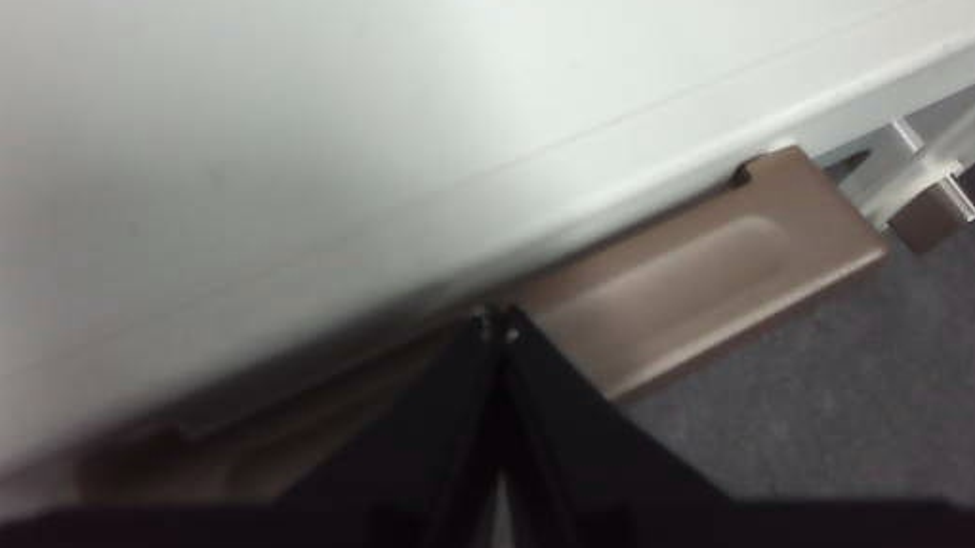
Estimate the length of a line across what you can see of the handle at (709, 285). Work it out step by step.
Actual size ~ 2.3 cm
Endpoints: (672, 218), (737, 336)
Size in the image = sqrt((737 - 672)**2 + (336 - 218)**2) = 135 px
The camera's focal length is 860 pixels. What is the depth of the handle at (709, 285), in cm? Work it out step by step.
Depth = focal length * actual size / size in the image = 860 * 2.3 / 135 = 14.7 cm
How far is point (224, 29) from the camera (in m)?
0.154
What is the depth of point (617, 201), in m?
0.147
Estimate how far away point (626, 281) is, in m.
0.150
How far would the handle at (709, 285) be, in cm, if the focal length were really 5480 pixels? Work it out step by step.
Depth = focal length * actual size / size in the image = 5480 * 2.3 / 135 = 93.4 cm
